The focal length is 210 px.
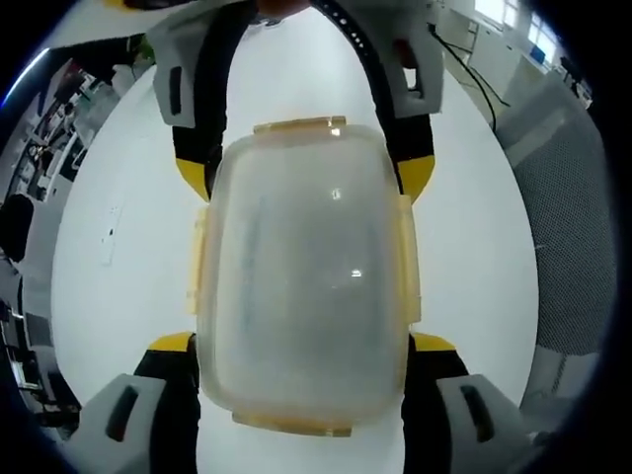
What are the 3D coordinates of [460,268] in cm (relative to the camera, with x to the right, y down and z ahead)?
(13.3, 2.6, 14.9)

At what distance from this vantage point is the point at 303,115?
0.737ft

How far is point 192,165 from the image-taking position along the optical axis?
0.108 m

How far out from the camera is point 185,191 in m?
0.221

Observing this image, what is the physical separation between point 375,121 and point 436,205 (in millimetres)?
119

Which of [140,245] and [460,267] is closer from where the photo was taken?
[460,267]

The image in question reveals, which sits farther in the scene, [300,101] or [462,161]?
[300,101]

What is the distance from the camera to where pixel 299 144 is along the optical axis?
0.481 feet

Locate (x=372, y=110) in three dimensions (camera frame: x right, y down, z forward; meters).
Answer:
(0.076, -0.157, 0.214)

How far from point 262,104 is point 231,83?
0.422ft

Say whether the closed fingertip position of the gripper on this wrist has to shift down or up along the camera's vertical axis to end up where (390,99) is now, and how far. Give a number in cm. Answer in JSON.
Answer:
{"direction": "up", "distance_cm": 10.8}

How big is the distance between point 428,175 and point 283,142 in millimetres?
106

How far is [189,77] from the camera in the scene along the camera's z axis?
60mm

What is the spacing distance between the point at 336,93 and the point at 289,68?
0.409ft

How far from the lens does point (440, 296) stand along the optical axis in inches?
5.75

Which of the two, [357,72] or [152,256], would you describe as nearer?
[152,256]

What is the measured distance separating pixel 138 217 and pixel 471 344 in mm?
426

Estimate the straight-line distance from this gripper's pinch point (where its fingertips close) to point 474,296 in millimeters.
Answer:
150

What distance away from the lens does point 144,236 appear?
215 millimetres

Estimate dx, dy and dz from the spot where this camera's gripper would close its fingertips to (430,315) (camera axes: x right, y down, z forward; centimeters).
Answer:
(10.1, 1.3, 1.9)

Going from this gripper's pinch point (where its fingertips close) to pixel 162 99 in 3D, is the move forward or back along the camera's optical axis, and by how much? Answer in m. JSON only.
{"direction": "back", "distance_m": 0.056}

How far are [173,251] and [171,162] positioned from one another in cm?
14.4

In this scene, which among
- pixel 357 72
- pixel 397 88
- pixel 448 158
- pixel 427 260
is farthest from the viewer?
pixel 357 72

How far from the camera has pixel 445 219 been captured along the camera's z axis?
0.538 feet

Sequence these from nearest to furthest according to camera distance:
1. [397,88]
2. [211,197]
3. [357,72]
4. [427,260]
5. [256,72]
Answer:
[397,88] → [211,197] → [427,260] → [357,72] → [256,72]

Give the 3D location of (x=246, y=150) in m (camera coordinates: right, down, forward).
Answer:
(-0.052, -0.070, 0.152)

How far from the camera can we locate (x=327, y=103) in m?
0.226
